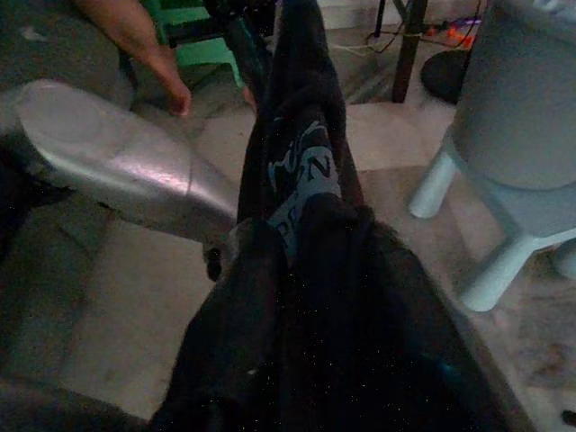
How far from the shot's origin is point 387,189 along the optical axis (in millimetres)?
1013

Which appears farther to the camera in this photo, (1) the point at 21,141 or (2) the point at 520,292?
(2) the point at 520,292

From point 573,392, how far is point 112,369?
97.0 cm

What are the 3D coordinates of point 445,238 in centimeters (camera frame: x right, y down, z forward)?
(40.0, 6.4, 92.0)

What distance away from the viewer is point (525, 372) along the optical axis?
2.458 ft

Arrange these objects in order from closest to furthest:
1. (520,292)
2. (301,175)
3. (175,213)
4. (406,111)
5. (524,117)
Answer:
(301,175) < (175,213) < (524,117) < (520,292) < (406,111)

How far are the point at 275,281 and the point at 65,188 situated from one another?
304 mm

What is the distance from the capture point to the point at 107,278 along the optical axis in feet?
3.03

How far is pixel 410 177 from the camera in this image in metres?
1.03

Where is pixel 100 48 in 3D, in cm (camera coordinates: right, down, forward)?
(-48.1, -42.3, 92.6)

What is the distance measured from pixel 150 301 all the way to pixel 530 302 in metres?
0.89

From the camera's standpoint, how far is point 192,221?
0.38 metres

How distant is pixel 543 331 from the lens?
790 millimetres

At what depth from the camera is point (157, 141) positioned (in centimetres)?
33.1

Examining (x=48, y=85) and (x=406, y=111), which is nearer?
(x=48, y=85)

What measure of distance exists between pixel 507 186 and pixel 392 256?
697 mm

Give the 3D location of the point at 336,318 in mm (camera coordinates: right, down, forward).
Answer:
(9, 19, 65)

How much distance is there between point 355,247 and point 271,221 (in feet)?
0.13

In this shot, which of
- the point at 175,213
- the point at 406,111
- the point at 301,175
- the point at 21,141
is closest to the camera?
the point at 301,175

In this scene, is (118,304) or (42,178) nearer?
(42,178)

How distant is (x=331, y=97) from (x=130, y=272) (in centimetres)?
91.3

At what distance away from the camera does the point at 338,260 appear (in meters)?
0.07

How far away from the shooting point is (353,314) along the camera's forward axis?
0.210 feet
